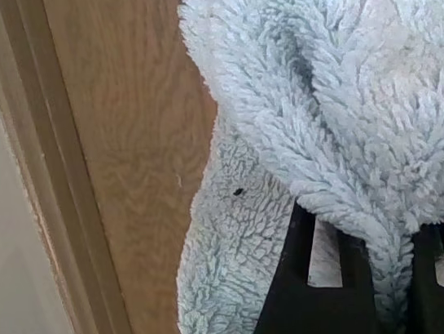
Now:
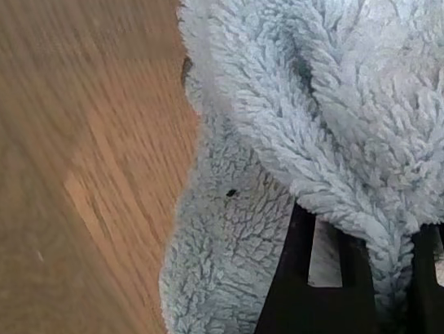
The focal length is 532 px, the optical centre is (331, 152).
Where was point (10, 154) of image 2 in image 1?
[183, 75]
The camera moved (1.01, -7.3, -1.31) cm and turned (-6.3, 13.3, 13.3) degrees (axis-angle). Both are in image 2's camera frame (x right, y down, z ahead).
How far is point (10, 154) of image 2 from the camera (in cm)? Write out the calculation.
In image 1: (183, 75)
Lens distortion: small
With the camera's turn undone = (183, 75) rotated by (6.3, -13.3, -13.3) degrees = (11, 60)
Disparity in y = 60 - 154 = -94 px
Pixels from centre = 60 - 152 = -92 px
Depth = (focal length * move down - pixels from centre * move ahead) / disparity = (532 * (-7.3) - (-92) * (-1.31)) / (-94) = (-3883.6 - 120.52) / (-94) = -4004.12 / (-94) = 42.6 cm
